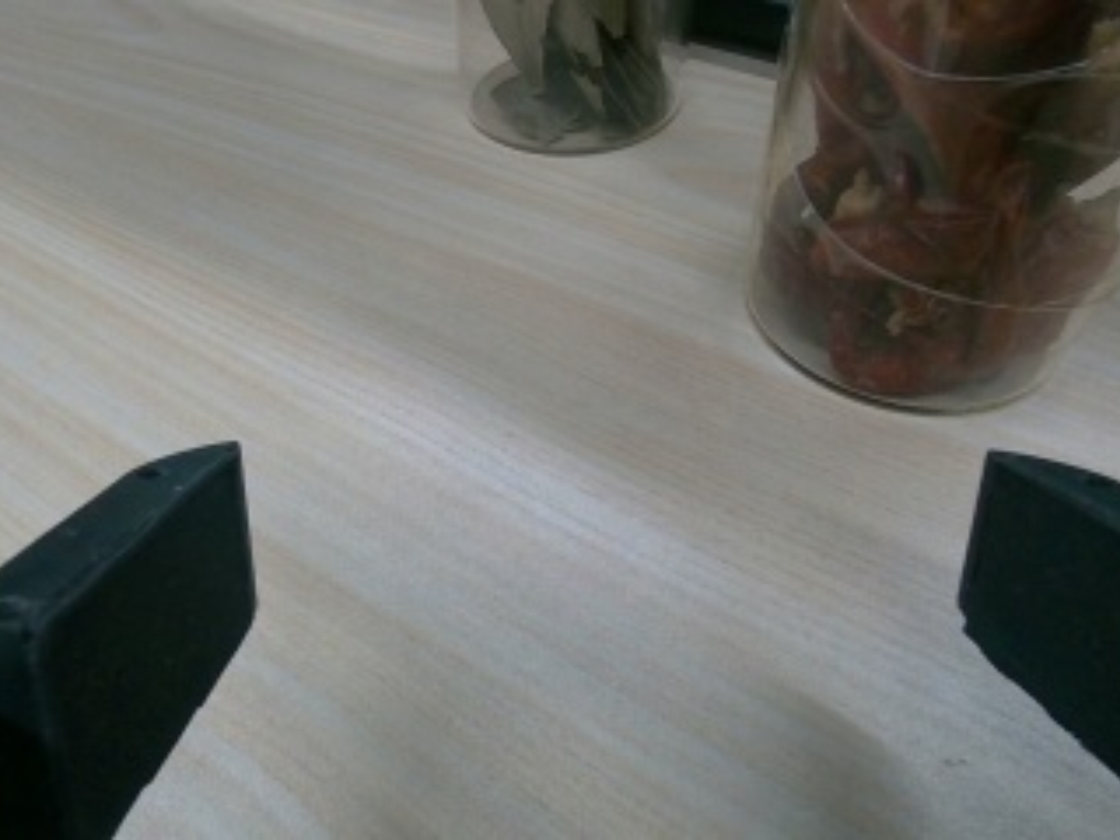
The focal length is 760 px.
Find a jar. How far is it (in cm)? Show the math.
Pixel: (568, 61)
Edge pixels: (463, 77), (673, 77)
Span in the image = 673 − 463 = 210 px
True span ≈ 5.7 cm
Depth = focal length × true span ÷ span in the image = 760 × 5.7 ÷ 210 = 20.6 cm
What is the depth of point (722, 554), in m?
0.130
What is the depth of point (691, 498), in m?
0.138
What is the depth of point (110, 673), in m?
0.062
